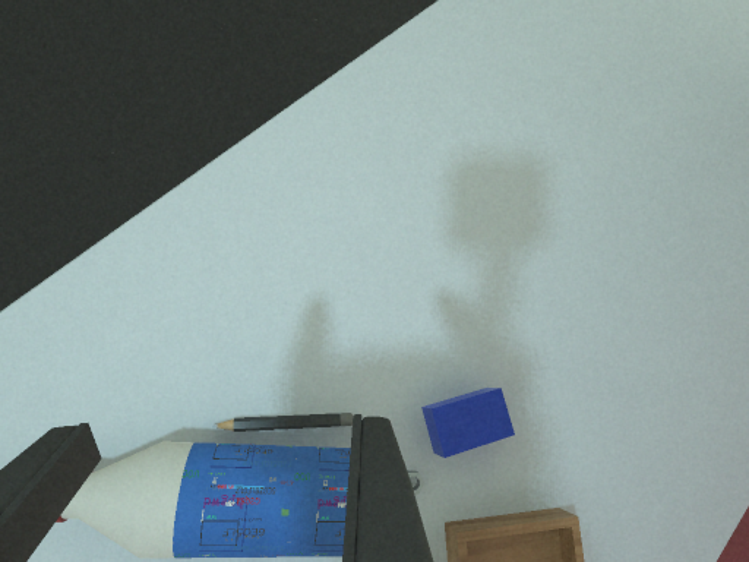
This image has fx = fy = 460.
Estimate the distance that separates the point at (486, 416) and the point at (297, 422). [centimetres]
15.0
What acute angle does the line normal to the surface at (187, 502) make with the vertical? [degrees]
8
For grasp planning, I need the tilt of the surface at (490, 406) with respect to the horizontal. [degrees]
0
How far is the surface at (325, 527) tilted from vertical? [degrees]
75
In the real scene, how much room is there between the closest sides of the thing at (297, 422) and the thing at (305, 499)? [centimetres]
1.5
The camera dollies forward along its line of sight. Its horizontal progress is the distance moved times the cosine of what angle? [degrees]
73
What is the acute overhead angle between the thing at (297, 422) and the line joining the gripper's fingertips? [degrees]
0
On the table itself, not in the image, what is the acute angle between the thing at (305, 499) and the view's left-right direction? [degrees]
4
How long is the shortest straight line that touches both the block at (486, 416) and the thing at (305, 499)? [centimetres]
5.6
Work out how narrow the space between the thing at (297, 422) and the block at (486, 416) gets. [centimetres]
6.0
